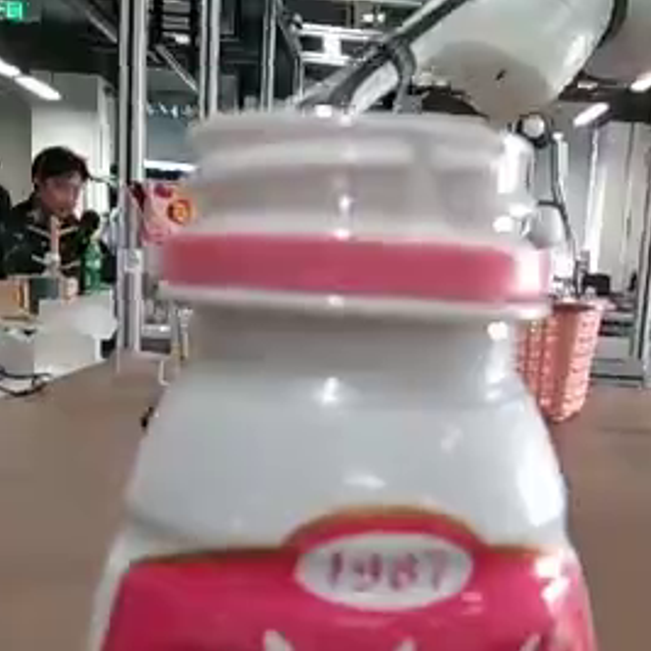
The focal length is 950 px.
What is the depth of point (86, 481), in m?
0.81
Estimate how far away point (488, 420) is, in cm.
8.8
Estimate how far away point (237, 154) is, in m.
0.09
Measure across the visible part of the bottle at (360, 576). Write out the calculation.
Real span ~ 4.4 cm
Edges: (106, 576), (579, 576)
Span in pixels = 579 - 106 = 473 px
